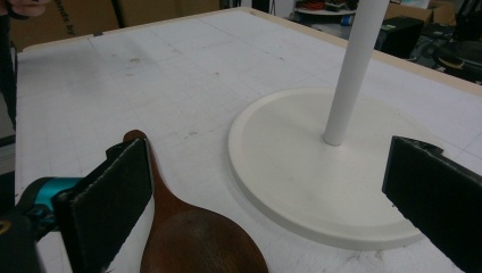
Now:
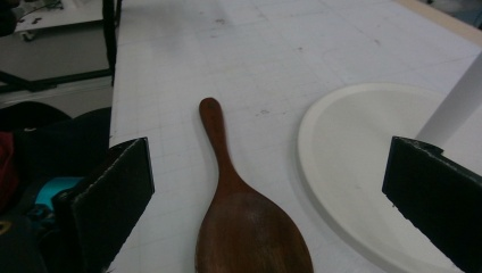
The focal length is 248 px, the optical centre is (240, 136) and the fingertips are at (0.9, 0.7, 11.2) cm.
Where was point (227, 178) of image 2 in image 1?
[164, 202]
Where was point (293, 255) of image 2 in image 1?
[245, 257]
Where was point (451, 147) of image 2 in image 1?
[353, 131]
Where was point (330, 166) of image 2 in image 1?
[263, 167]
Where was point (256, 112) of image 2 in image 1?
[184, 135]
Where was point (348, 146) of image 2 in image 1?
[275, 146]
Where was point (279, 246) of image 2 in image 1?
[229, 254]
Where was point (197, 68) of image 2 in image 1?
[116, 106]
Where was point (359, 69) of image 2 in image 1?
[272, 82]
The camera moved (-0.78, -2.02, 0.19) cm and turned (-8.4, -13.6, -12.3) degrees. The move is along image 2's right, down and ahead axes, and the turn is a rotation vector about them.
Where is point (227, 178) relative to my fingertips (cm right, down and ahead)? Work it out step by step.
In image 1: (164, 202)
Lens distortion: small
Without the rotation = (164, 202) rotated by (8.4, 13.6, 12.3) degrees = (218, 152)
Shift in y = 152 − 178 = -26 px
Pixels from centre = 152 − 136 = 16 px
Depth = (focal length × move down − pixels from centre × move ahead) / shift = (248 × (-2.02) − 16 × 0.19) / (-26) = (-500.96 − 3.04) / (-26) = -504 / (-26) = 19.4 cm
Right of the camera = (x − centre x) × depth / focal length = (227 − 240) × 19.4 / 248 = -1.0 cm
Down from the camera = (y − centre y) × depth / focal length = (178 − 136) × 19.4 / 248 = 3.3 cm
From the fingertips = (right, down, depth) − fingertips = (-1.0, 3.3, 19.4) − (0.9, 0.7, 11.2) = (-1.9, 2.6, 8.2) cm
If I closed now, would that point be between the fingertips? no
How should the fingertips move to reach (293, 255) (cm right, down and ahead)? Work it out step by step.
In image 1: (245, 257)
Lens distortion: small
Without the rotation = (245, 257) rotated by (8.4, 13.6, 12.3) degrees = (281, 221)
Shift in y = 221 − 255 = -34 px
Pixels from centre = 221 − 136 = 85 px
Depth = (focal length × move down − pixels from centre × move ahead) / shift = (248 × (-2.02) − 85 × 0.19) / (-34) = (-500.96 − 16.15) / (-34) = -517.11 / (-34) = 15.2 cm
Right of the camera = (x − centre x) × depth / focal length = (293 − 240) × 15.2 / 248 = 3.2 cm
Down from the camera = (y − centre y) × depth / focal length = (255 − 136) × 15.2 / 248 = 7.3 cm
From the fingertips = (right, down, depth) − fingertips = (3.2, 7.3, 15.2) − (0.9, 0.7, 11.2) = (2.3, 6.6, 4.0) cm
If I closed now, would that point be between the fingertips? no
